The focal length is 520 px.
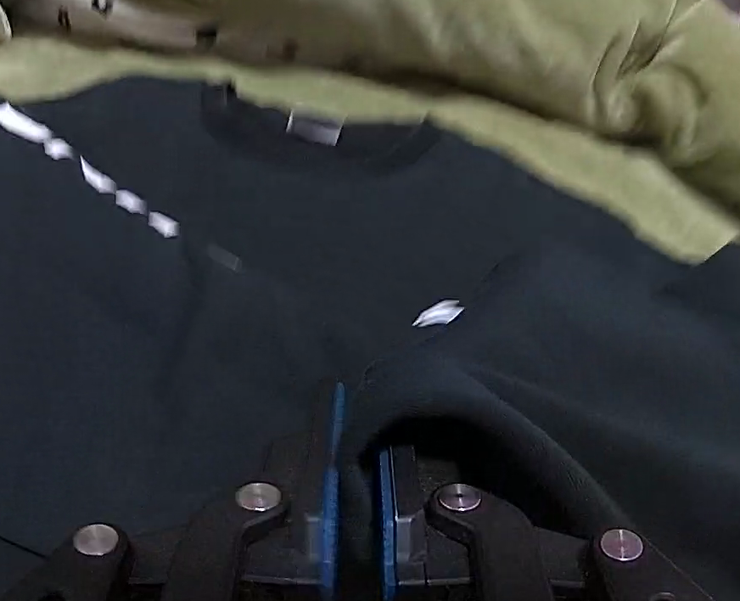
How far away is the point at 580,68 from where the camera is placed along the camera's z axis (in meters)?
0.379

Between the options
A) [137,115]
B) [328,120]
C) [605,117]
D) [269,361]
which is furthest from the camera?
[605,117]

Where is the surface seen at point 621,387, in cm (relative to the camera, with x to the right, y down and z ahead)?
(8.6, 3.1, 16.4)

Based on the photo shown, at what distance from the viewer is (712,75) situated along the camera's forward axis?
0.354 m

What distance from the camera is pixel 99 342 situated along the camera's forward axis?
0.191m

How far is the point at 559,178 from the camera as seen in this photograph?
35.2 centimetres

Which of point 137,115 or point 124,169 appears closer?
point 124,169

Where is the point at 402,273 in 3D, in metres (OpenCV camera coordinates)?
(0.016, -0.013, 0.252)

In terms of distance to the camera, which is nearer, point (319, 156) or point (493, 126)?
point (319, 156)

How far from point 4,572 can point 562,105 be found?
1.542 ft

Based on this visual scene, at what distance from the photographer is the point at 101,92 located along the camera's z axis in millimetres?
330

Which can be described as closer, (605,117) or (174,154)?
(174,154)

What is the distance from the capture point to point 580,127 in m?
0.417

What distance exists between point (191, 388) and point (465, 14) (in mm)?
333

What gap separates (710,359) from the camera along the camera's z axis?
0.177 metres

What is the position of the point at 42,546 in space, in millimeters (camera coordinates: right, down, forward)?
(-104, 81, 131)

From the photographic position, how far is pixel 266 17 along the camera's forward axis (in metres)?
0.371

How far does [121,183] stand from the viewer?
0.262 metres

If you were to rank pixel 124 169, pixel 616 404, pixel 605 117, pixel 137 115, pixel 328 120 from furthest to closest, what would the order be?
pixel 605 117, pixel 328 120, pixel 137 115, pixel 124 169, pixel 616 404

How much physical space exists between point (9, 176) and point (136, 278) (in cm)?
11.0

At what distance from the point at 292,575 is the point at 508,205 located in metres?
0.277

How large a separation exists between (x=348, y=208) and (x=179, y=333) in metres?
0.122
